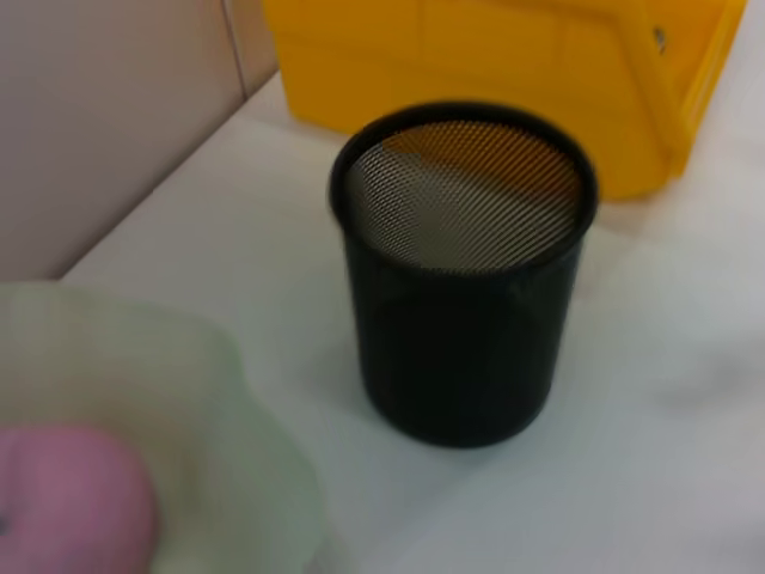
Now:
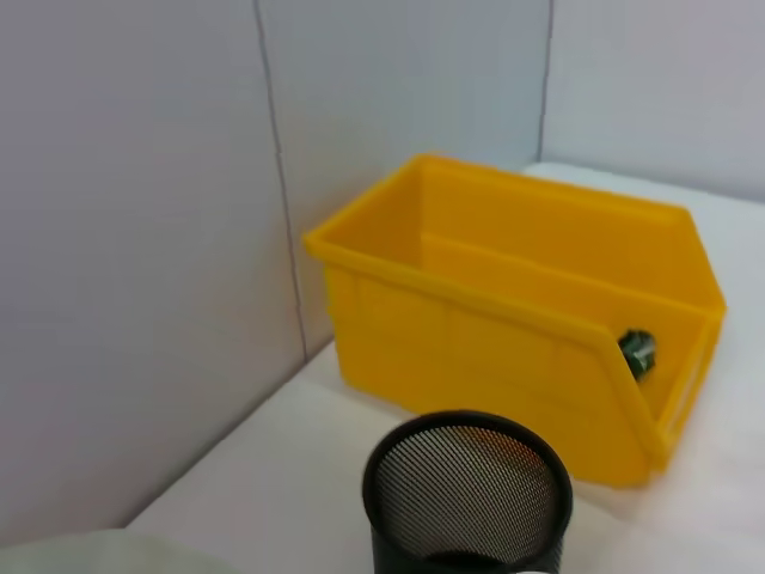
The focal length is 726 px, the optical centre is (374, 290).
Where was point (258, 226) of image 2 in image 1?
out of view
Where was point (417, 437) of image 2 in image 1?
[395, 140]
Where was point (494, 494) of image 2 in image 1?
[489, 208]
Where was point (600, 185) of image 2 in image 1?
out of view
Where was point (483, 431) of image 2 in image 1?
[478, 125]
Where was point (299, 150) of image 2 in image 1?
out of view
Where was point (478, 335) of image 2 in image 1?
[459, 20]
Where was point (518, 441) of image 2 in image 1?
[523, 132]
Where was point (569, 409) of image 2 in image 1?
[572, 108]
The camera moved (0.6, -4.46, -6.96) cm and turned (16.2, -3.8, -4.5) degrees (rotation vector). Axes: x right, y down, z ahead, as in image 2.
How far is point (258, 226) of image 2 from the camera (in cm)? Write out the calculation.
In image 1: out of view, so can't triangulate
Depth ≈ 44.2 cm
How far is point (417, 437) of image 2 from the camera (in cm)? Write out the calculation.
In image 1: (395, 140)
Lens distortion: small
With the camera's turn undone = (395, 140) rotated by (-16.2, 3.8, 4.5) degrees = (446, 351)
Disparity in y = 351 − 437 = -86 px
Pixels from centre = 351 − 290 = 61 px
Depth = (focal length × move down − pixels from centre × move ahead) ÷ disparity = (726 × (-4.46) − 61 × (-6.96)) ÷ (-86) = (-3237.96 − (-424.56)) ÷ (-86) = -2813.4 ÷ (-86) = 32.7 cm
